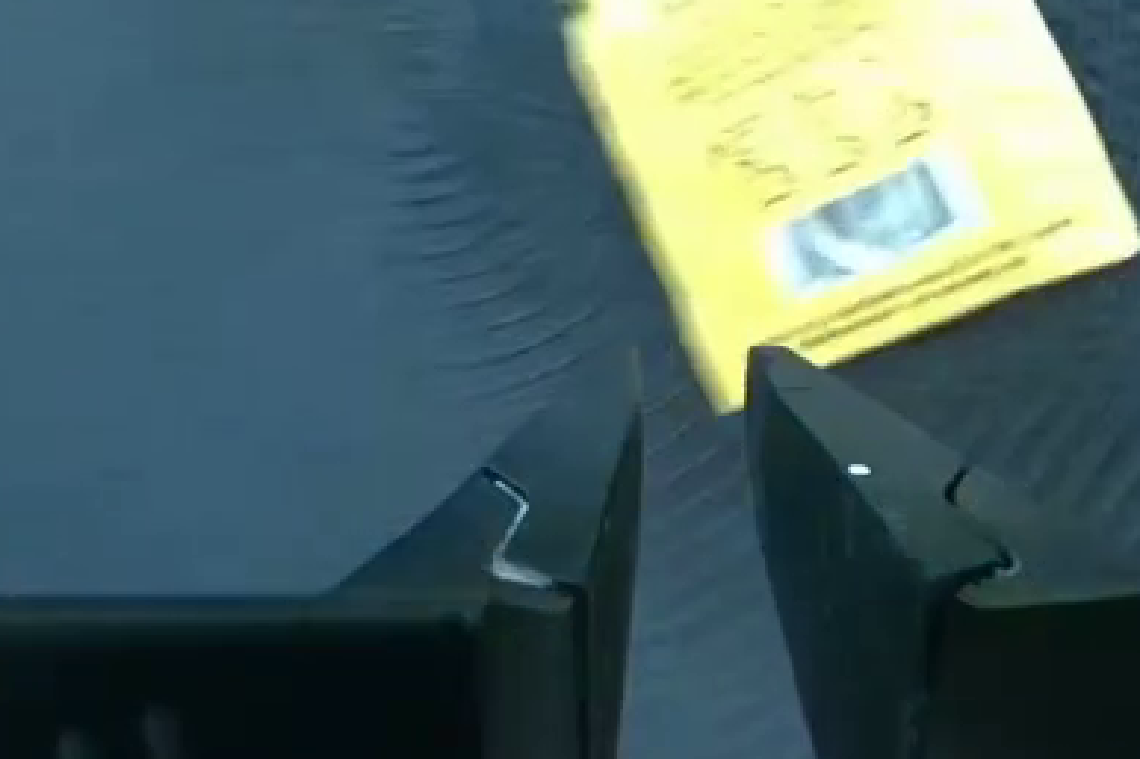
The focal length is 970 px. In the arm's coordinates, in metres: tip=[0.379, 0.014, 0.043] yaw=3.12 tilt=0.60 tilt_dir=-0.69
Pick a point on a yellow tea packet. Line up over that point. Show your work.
Yellow tea packet: pixel (857, 211)
Spot straight below the gripper: (828, 357)
Gap right in the picture ≈ 0.006 m
Gap up in the picture ≈ 0.022 m
Picture right, in the arm's axes = (cos(yaw), sin(yaw)) = (cos(3.12), sin(3.12)) = (-1.000, 0.022)
Picture up, in the arm's axes = (-sin(yaw), cos(yaw)) = (-0.022, -1.000)
Move = gap right × picture right + gap up × picture up = 0.006 × (-1.000, 0.022) + 0.022 × (-0.022, -1.000) = (-0.006, -0.022) m
Target = tip + move = (0.379, 0.014) + (-0.006, -0.022) = (0.373, -0.008) m
Distance to move = √((-0.006)² + (-0.022)²) = 0.023 m
Lined up before moving (within 0.02 m)? 0.023 ≥ 0.02, so no
